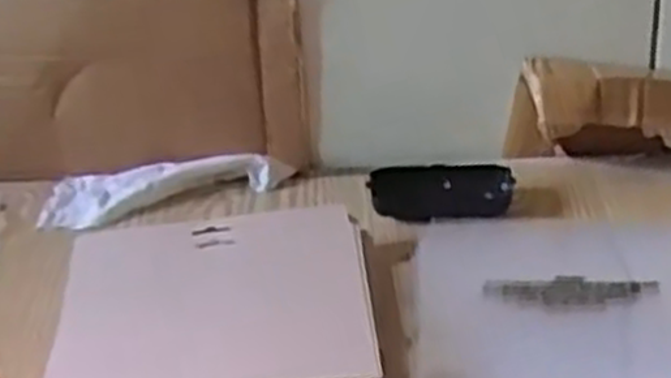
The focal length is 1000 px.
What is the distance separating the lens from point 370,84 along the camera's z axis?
854mm

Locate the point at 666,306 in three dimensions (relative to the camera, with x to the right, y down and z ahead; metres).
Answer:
(0.218, 0.078, 0.659)

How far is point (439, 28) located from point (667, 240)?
25.6 centimetres

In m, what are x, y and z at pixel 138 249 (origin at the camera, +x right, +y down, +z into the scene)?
(-0.136, 0.042, 0.699)

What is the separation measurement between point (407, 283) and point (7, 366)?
27.6cm

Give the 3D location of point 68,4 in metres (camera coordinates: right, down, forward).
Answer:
(-0.212, -0.146, 0.800)

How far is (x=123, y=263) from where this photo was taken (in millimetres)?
683

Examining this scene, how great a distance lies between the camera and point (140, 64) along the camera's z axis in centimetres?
83.5

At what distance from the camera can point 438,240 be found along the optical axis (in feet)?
2.461

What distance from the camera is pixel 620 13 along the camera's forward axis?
823 mm

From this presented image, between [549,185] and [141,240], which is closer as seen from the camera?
[141,240]

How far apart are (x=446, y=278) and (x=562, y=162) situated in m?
0.202

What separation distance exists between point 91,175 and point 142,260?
0.702 feet

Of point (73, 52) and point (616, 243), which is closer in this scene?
point (616, 243)

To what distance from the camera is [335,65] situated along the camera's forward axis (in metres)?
0.843

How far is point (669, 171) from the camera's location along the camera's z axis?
2.693 ft

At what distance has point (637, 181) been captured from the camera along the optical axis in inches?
32.00

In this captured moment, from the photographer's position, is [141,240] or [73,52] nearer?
[141,240]

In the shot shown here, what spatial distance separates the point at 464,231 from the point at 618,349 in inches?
6.71

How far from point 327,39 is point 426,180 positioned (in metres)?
0.144

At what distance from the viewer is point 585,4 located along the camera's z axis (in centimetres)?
82.1
